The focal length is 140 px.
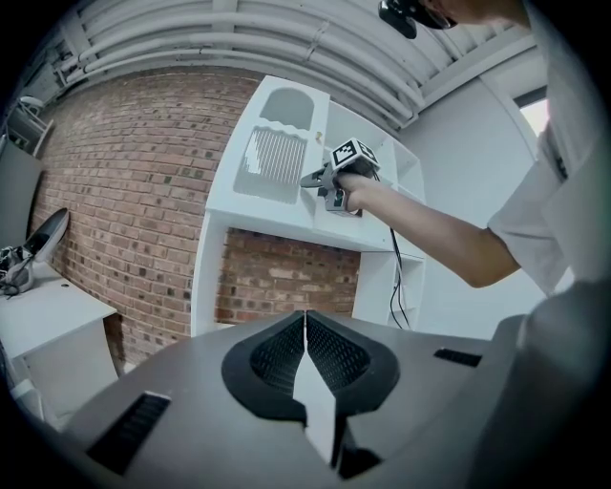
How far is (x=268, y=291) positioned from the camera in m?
0.683

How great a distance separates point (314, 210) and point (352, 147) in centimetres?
20.5

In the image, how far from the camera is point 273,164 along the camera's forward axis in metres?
0.401

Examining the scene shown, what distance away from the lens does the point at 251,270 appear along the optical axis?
66.0cm

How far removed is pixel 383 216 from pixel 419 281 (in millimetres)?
685

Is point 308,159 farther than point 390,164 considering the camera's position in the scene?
No

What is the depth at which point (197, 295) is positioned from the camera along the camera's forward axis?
12.50 inches

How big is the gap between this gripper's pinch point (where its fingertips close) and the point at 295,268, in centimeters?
63.5

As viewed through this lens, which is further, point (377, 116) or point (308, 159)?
point (377, 116)

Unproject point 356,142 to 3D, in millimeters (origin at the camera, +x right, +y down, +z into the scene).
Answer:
(111, -210, 260)

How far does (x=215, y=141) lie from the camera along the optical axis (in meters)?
0.620

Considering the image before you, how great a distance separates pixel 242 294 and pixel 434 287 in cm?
126.3

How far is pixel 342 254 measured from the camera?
0.840 m

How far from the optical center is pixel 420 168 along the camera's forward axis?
28.75 inches

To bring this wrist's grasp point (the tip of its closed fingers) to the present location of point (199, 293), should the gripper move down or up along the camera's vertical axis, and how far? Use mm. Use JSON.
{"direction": "down", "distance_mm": 88}

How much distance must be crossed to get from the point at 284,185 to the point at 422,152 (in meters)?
1.483

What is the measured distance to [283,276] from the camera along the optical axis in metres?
0.712

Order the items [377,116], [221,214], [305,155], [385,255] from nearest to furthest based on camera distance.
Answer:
[221,214] → [305,155] → [385,255] → [377,116]

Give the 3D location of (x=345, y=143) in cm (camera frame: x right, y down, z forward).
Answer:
(9.2, -22.0, 28.0)

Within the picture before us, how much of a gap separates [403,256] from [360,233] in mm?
266

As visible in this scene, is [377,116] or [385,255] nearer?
[385,255]

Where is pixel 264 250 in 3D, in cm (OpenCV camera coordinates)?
(-19.1, 4.3, 68.7)

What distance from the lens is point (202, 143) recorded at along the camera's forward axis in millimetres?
597

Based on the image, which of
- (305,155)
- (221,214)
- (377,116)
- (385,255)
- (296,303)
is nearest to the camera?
(221,214)

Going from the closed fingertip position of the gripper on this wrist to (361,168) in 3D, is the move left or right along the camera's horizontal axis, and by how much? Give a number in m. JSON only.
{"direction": "right", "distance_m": 0.117}

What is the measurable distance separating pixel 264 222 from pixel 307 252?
397 millimetres

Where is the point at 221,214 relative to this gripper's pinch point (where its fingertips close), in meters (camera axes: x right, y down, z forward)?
(-0.242, -0.131, 0.260)
